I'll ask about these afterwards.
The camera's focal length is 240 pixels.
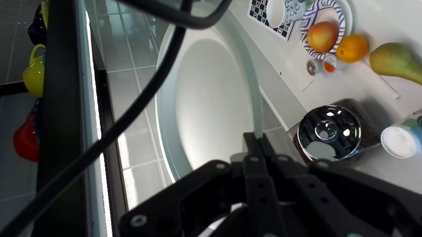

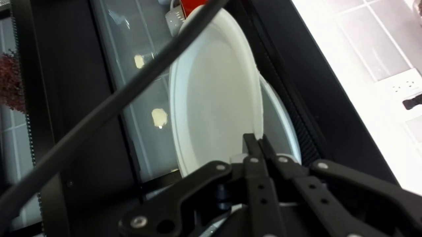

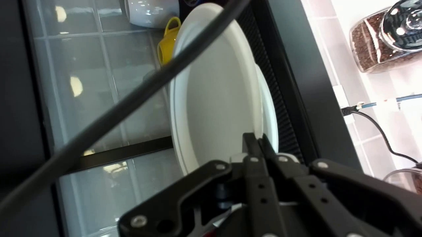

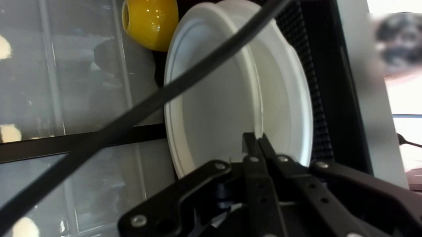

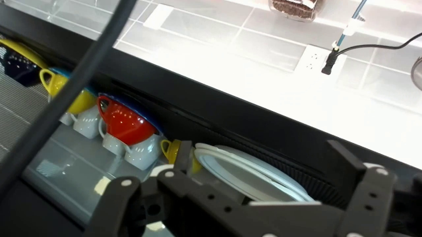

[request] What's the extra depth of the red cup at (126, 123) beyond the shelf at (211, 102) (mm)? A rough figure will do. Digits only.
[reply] 93
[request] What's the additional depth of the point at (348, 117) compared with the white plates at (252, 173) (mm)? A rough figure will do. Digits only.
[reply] 322
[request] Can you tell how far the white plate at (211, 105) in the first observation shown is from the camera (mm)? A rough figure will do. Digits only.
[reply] 235
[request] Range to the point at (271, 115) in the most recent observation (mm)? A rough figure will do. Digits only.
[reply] 298
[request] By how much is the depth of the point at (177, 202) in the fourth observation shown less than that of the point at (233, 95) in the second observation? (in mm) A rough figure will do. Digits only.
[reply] 112
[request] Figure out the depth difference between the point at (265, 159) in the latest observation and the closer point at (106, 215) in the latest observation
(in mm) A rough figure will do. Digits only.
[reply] 220
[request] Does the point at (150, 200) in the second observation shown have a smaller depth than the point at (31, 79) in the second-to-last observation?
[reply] Yes.
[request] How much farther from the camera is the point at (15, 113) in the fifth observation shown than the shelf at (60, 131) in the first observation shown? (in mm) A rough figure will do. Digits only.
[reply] 526
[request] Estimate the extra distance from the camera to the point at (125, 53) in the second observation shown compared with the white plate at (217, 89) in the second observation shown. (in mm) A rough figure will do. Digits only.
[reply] 472
